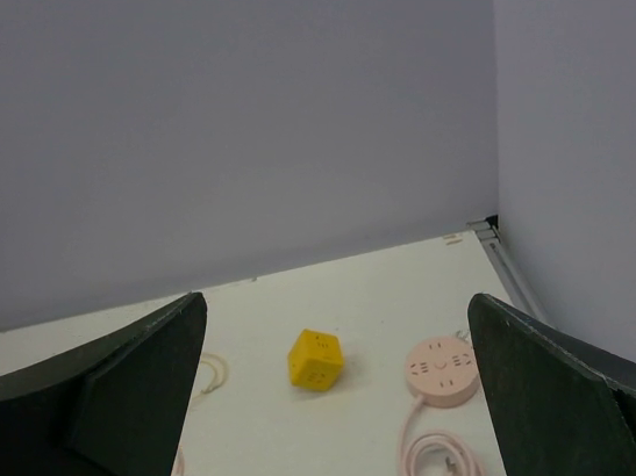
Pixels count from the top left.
To shove the pink adapter toward the middle of the image, which side of it do you press on, right or left?
[A] right
[B] left
Answer:
[A]
If you stood where the camera is, facing the same way, which way, right or left, would you turn your head to look straight at the pink adapter?
[A] left
[B] right
Answer:
[B]
